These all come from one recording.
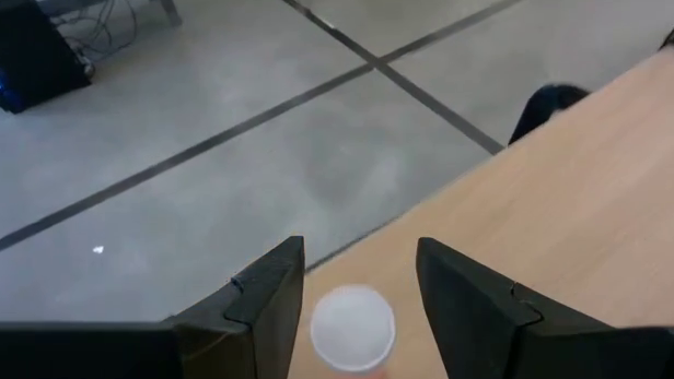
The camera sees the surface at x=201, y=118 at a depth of 6 ft.
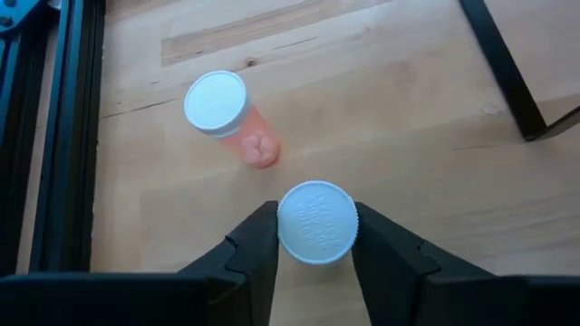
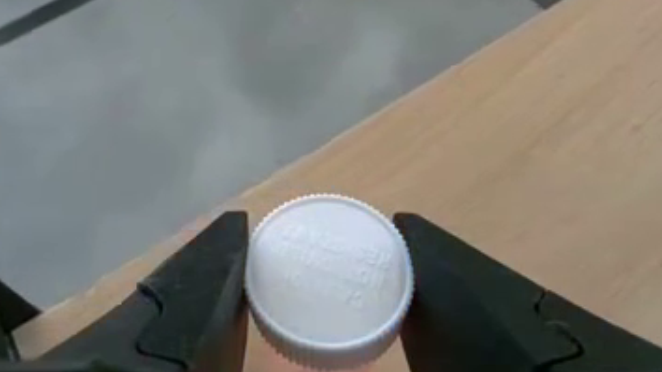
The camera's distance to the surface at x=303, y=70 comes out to 5 ft.
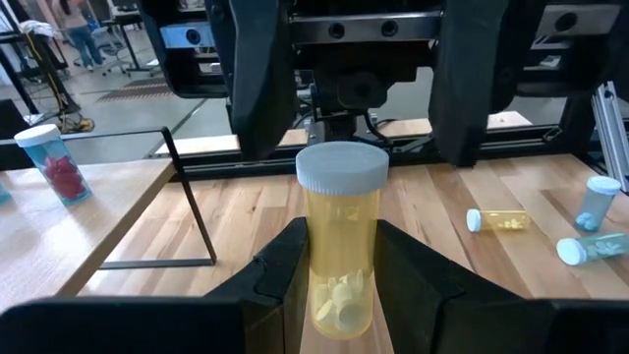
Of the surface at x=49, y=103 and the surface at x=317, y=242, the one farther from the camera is the surface at x=49, y=103.
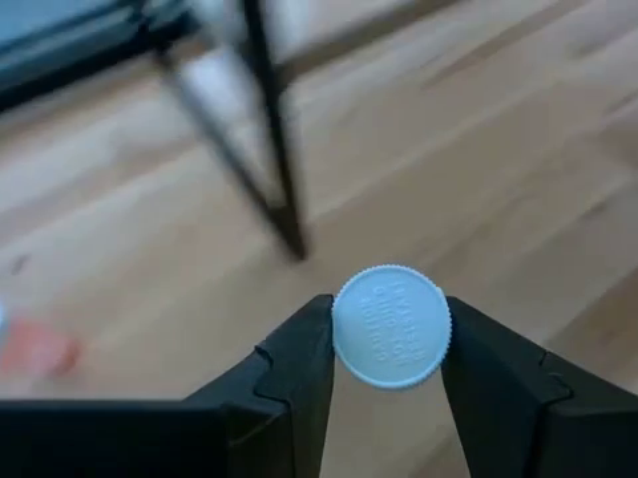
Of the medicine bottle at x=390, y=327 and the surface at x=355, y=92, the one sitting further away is the surface at x=355, y=92.
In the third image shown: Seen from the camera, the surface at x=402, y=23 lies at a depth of 5 ft.
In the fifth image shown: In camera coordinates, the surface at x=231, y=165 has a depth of 1 ft.
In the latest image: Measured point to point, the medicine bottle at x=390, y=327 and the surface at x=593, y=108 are 1 ft apart.
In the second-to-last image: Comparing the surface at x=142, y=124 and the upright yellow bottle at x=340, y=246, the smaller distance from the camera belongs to the upright yellow bottle at x=340, y=246.
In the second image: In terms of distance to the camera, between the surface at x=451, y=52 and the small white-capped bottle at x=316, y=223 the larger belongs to the surface at x=451, y=52.
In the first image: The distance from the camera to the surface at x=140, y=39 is 8 ft.
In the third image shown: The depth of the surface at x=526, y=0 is 5 ft.
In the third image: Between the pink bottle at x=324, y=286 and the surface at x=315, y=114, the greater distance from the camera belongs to the surface at x=315, y=114.
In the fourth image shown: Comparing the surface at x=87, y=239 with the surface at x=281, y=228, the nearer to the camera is the surface at x=87, y=239.
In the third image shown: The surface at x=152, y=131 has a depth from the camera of 4 ft.
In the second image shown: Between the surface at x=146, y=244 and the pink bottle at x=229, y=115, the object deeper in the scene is the surface at x=146, y=244.
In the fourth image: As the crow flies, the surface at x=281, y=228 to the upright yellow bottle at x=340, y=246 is 1 ft.
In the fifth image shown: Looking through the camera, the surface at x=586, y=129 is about 1 ft away.
